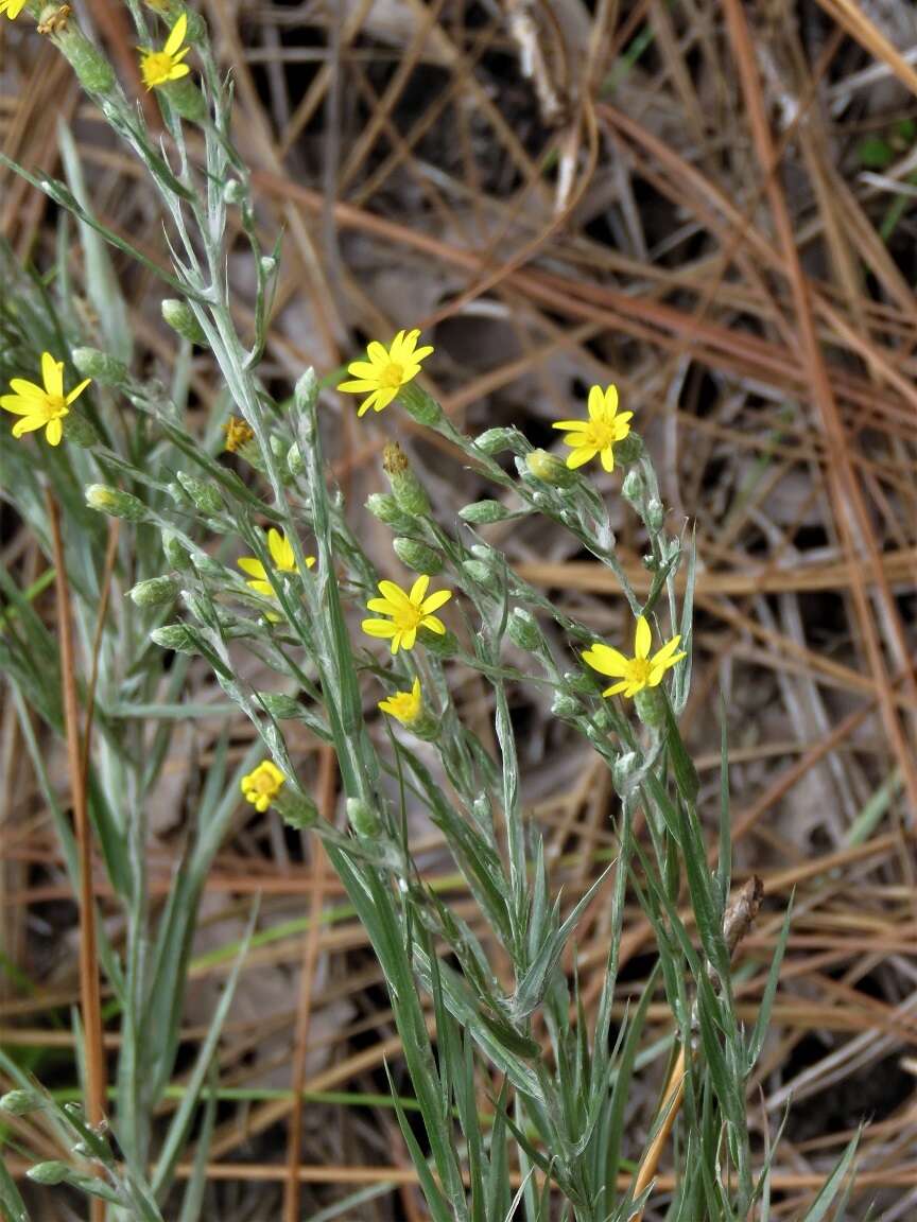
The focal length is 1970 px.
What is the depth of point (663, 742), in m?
0.394
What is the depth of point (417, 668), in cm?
42.8
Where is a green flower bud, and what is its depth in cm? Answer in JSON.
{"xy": [404, 483], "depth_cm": 42.9}
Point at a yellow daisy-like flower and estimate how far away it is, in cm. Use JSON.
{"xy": [635, 665], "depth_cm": 39.8}
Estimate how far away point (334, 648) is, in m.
0.390
